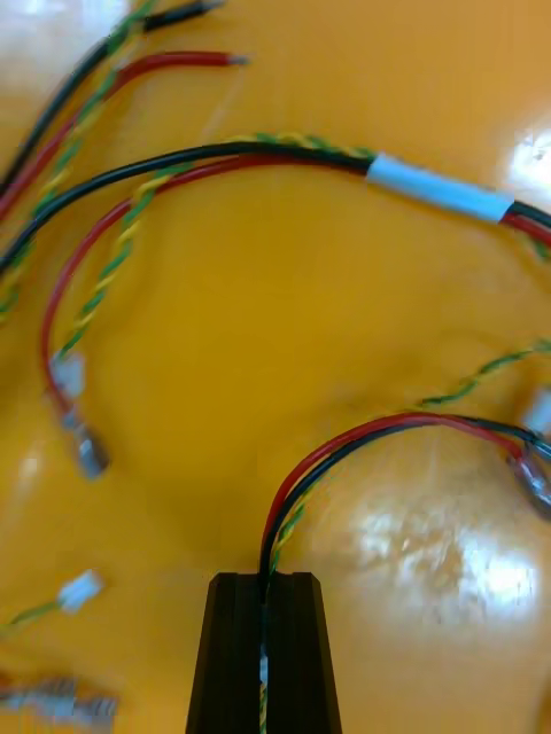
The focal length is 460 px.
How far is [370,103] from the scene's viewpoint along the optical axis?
74 millimetres

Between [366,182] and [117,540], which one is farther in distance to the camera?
[117,540]

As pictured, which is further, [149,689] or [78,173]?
[149,689]

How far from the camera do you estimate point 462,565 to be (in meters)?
0.109

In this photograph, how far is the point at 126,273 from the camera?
84 mm

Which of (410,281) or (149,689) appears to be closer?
(410,281)

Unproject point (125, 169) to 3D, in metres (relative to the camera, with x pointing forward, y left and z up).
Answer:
(0.075, 0.023, 0.033)

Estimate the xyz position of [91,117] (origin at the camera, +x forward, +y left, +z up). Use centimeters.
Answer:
(7.2, 2.8, 4.0)

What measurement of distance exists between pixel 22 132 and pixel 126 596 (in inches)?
4.12

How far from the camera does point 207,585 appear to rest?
111 mm

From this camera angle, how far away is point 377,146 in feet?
0.250

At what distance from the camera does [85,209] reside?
0.080 meters

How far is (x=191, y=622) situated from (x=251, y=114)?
0.117 m

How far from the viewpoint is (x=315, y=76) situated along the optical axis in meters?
0.073

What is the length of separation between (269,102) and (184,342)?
0.045 meters

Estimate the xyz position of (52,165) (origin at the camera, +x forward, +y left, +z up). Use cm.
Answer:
(7.6, 3.6, 3.4)

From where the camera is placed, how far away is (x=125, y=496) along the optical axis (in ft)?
0.334

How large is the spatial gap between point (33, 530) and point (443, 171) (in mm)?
115

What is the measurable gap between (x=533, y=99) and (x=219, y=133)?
0.052 m

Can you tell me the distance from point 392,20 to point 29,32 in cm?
5.8

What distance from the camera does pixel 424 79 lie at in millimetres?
73
